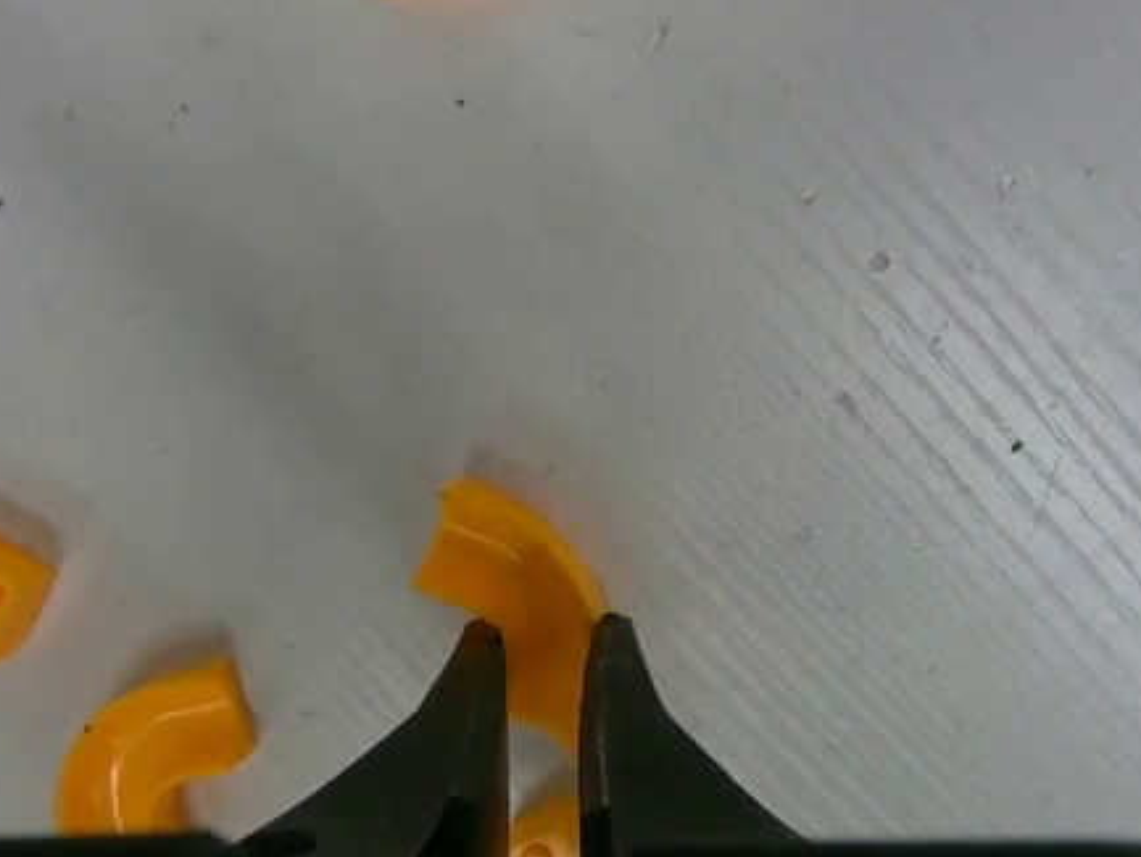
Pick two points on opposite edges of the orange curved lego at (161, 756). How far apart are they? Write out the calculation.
Physical size ~ 3.2 cm
Endpoints: (59, 791), (252, 727)
Apparent size = sqrt((252 - 59)**2 + (791 - 727)**2) = 203 px
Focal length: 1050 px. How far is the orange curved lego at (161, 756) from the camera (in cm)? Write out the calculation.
Distance = focal length * physical size / apparent size = 1050 * 3.2 / 203 = 16.6 cm
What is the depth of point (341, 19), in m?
0.14
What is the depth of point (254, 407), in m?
0.16
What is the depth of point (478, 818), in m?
0.08
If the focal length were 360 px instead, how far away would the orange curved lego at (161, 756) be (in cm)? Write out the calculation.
Distance = focal length * physical size / apparent size = 360 * 3.2 / 203 = 5.7 cm
